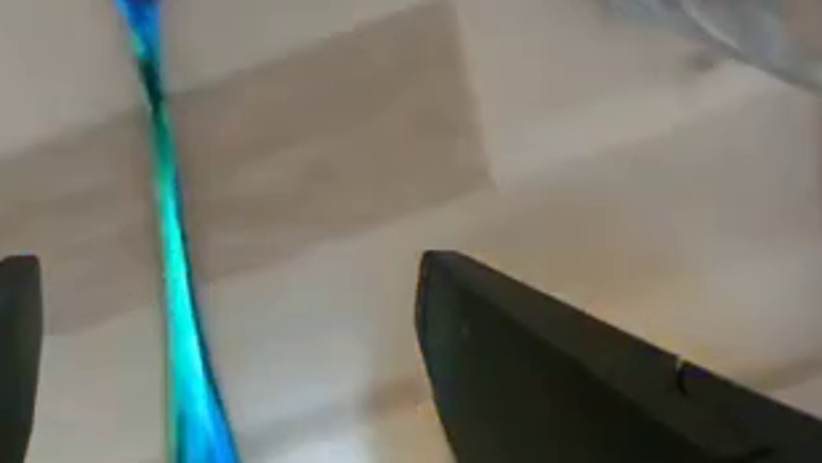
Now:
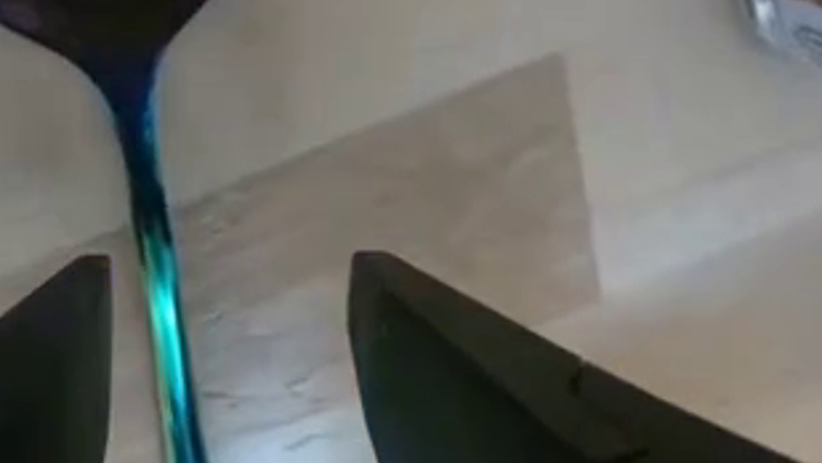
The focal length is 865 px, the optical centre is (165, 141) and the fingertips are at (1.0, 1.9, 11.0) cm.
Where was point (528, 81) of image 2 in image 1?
[427, 15]
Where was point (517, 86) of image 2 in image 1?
[420, 19]
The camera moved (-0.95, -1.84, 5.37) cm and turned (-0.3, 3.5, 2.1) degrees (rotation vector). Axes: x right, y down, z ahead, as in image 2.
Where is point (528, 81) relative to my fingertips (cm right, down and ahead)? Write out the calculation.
In image 1: (427, 15)
Lens distortion: small
With the camera's turn undone = (427, 15) rotated by (0.3, -3.5, -2.1) degrees = (366, 4)
Parallax in x = 366 - 528 = -162 px
Pixels from centre = 366 - 165 = 201 px
Depth = (focal length × move right - pixels from centre × move ahead) / parallax = (865 × (-0.95) - 201 × 5.37) / (-162) = (-821.75 - 1079.37) / (-162) = -1901.12 / (-162) = 11.7 cm
Right of the camera = (x - centre x) × depth / focal length = (528 - 165) × 11.7 / 865 = 4.9 cm
Down from the camera = (y - centre y) × depth / focal length = (81 - 141) × 11.7 / 865 = -0.8 cm
Offset = (right, down, depth) - fingertips = (4.9, -0.8, 11.7) - (1.0, 1.9, 11.0) = (3.9, -2.7, 0.7) cm
Would the fingertips close on that exact spot? no
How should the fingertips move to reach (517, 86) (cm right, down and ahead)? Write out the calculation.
In image 1: (420, 19)
Lens distortion: small
With the camera's turn undone = (420, 19) rotated by (0.3, -3.5, -2.1) degrees = (359, 8)
Parallax in x = 359 - 517 = -158 px
Pixels from centre = 359 - 165 = 194 px
Depth = (focal length × move right - pixels from centre × move ahead) / parallax = (865 × (-0.95) - 194 × 5.37) / (-158) = (-821.75 - 1041.78) / (-158) = -1863.53 / (-158) = 11.8 cm
Right of the camera = (x - centre x) × depth / focal length = (517 - 165) × 11.8 / 865 = 4.8 cm
Down from the camera = (y - centre y) × depth / focal length = (86 - 141) × 11.8 / 865 = -0.8 cm
Offset = (right, down, depth) - fingertips = (4.8, -0.8, 11.8) - (1.0, 1.9, 11.0) = (3.8, -2.7, 0.8) cm
Would the fingertips close on that exact spot? no
